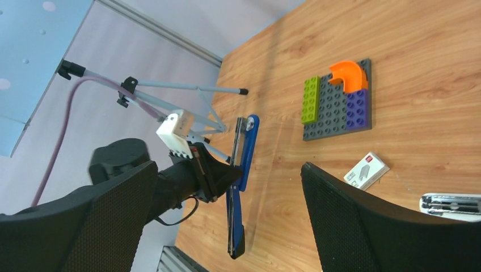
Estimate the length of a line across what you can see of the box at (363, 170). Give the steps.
True size ≈ 3.2 cm
Opposite edges: (357, 164), (374, 181)
Size in the image = sqrt((374 - 357)^2 + (181 - 164)^2) = 24 px
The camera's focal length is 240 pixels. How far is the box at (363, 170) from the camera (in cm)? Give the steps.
Distance = focal length * true size / size in the image = 240 * 3.2 / 24 = 32.0 cm
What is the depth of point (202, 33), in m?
0.864
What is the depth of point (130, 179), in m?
0.113
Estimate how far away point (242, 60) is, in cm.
82.1
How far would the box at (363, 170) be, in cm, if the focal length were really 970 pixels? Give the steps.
Distance = focal length * true size / size in the image = 970 * 3.2 / 24 = 129.3 cm
